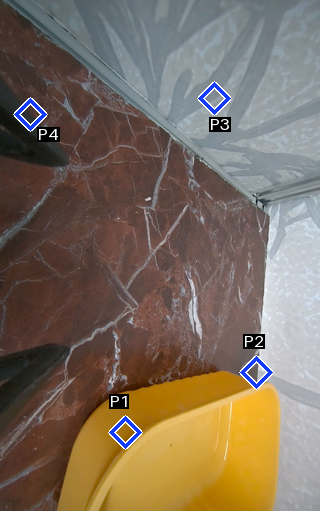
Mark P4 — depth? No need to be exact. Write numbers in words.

sixty-eight millimetres

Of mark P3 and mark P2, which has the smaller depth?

mark P3

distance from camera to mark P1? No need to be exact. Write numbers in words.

one hundred twenty-eight millimetres

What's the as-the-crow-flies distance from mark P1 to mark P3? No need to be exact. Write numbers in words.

three hundred ninety-one millimetres

